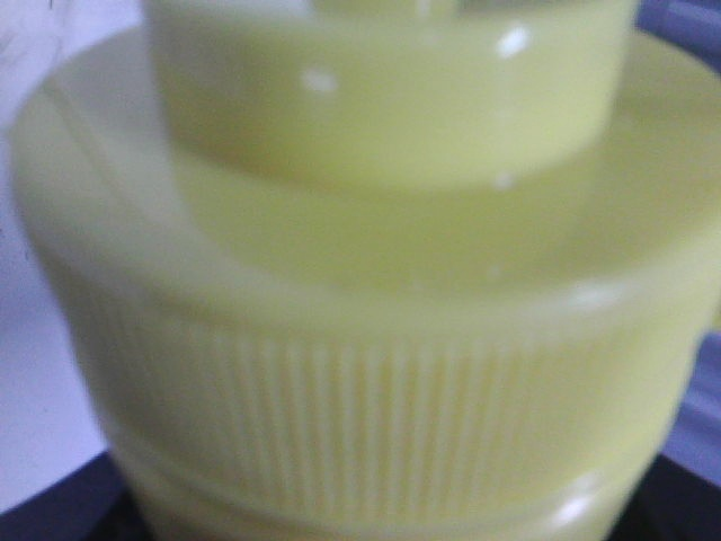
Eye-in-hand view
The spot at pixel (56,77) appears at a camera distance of 19.6 cm.
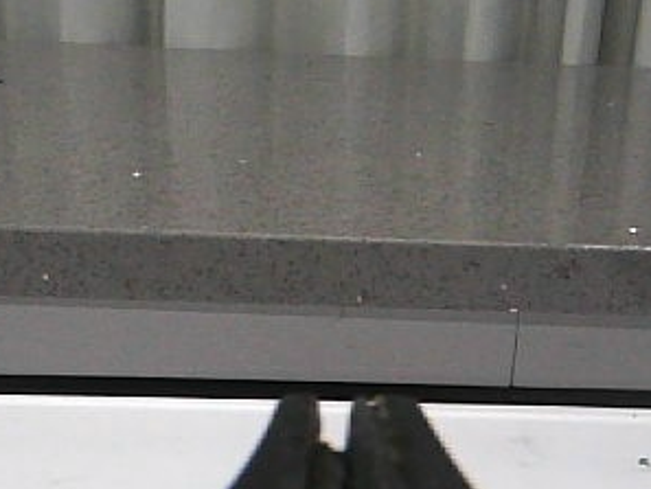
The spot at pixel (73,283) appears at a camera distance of 57.9 cm.
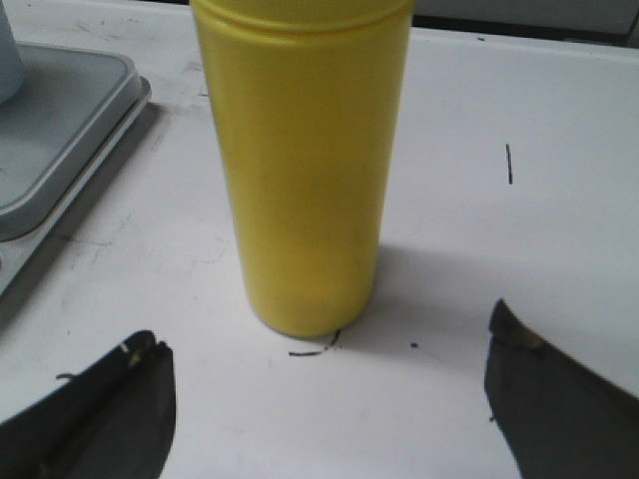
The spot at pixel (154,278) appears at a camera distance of 24.6 cm.
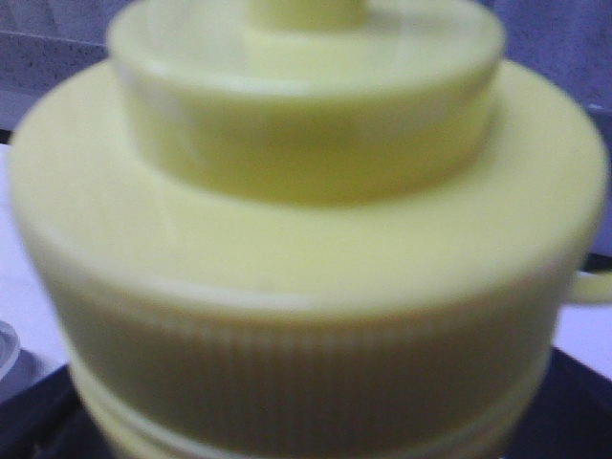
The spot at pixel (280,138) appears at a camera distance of 10.3 cm.
